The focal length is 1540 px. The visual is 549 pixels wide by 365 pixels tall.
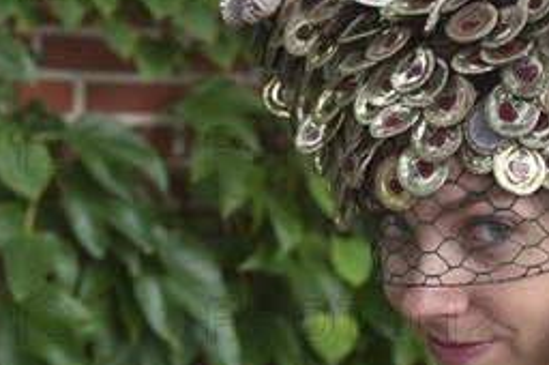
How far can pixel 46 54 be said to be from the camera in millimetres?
2767

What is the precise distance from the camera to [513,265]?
5.05 feet

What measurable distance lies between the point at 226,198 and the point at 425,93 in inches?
48.0

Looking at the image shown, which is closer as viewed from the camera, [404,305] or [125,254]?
[404,305]

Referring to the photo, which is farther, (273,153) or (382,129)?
(273,153)

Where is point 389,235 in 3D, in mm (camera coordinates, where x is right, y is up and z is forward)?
(123, -56, 1644)

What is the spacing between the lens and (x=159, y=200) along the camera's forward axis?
2826 mm

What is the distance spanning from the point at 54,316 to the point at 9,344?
86 mm

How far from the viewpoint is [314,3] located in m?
1.66

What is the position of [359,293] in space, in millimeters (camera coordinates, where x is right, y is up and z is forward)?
(157, -205, 2852)

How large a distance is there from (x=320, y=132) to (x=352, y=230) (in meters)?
1.22

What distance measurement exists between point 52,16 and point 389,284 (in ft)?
4.17

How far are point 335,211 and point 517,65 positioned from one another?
302mm

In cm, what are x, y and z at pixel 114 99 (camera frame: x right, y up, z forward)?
(-29, 15, 282)

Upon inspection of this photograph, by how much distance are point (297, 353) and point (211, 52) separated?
56cm

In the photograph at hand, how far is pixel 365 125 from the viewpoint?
1.57 m

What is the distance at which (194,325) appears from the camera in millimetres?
2736

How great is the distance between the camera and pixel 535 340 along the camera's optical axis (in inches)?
62.6

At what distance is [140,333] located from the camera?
107 inches

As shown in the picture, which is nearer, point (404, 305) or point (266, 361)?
point (404, 305)

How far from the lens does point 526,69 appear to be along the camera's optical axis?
1.51 metres
